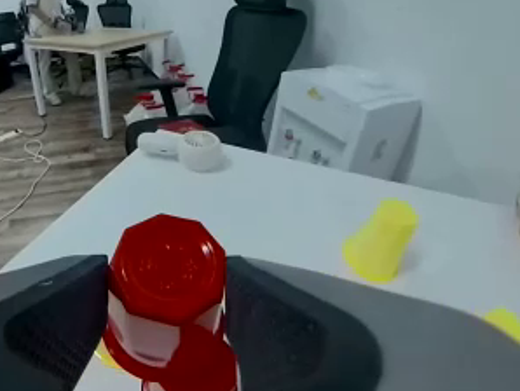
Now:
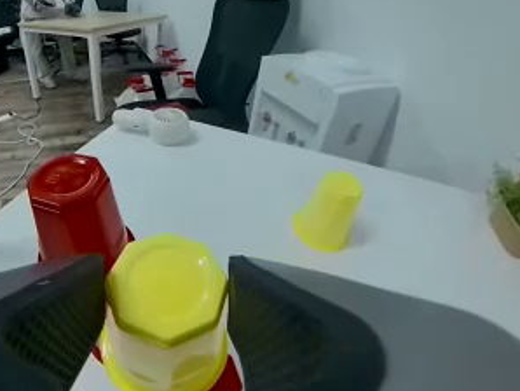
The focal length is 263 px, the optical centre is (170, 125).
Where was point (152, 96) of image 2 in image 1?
[163, 113]
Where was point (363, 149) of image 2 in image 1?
[387, 164]
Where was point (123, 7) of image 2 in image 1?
[127, 23]
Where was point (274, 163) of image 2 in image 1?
[312, 187]
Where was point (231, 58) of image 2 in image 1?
[245, 73]
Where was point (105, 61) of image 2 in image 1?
[111, 77]
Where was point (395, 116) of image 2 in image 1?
[417, 129]
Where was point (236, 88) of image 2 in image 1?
[251, 104]
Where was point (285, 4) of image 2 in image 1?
[302, 18]
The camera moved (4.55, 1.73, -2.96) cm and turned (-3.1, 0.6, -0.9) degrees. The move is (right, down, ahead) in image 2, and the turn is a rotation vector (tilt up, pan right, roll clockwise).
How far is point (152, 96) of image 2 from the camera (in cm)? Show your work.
Match in image 1: (163, 113)
Lens distortion: small
Without the rotation = (163, 113) rotated by (3.1, -0.6, 0.9) degrees = (161, 99)
Parallax in x = 161 - 152 = 9 px, too small to triangulate
Depth: about 144.8 cm
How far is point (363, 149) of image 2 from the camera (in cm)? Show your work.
Match in image 1: (387, 164)
Lens distortion: too large to triangulate
Depth: about 66.2 cm
